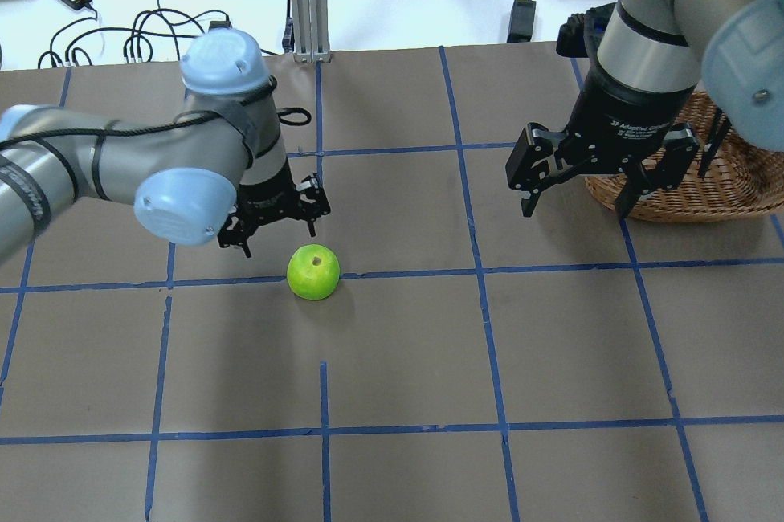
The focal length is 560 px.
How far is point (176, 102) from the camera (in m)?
1.046
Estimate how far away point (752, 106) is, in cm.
27.0
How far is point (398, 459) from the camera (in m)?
0.766
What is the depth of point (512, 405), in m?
0.785
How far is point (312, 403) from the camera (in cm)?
80.2
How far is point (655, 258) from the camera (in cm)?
86.7
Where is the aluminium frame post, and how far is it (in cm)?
(309, 15), 97.1 cm
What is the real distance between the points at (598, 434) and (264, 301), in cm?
50.8
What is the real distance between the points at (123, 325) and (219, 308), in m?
0.152
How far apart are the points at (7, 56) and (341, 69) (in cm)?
75.4
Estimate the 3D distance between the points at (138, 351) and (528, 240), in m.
0.633
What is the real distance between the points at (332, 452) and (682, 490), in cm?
45.6
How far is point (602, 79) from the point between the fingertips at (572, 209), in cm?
16.3
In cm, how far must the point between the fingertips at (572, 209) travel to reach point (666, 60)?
20.5
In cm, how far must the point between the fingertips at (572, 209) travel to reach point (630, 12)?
22.5
